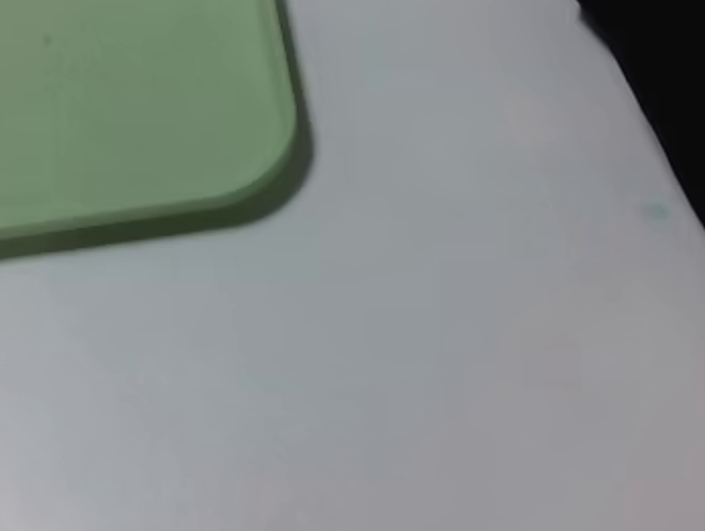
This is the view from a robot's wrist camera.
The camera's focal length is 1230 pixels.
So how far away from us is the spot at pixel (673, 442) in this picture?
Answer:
38.3 cm
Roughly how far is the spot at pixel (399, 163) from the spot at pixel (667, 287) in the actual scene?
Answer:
9.5 cm
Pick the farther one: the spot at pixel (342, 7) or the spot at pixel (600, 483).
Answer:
the spot at pixel (342, 7)
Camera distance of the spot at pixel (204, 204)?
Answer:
40.9 cm
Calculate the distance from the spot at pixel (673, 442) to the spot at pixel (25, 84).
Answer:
24.8 cm
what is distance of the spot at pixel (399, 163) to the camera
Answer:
42.7 cm
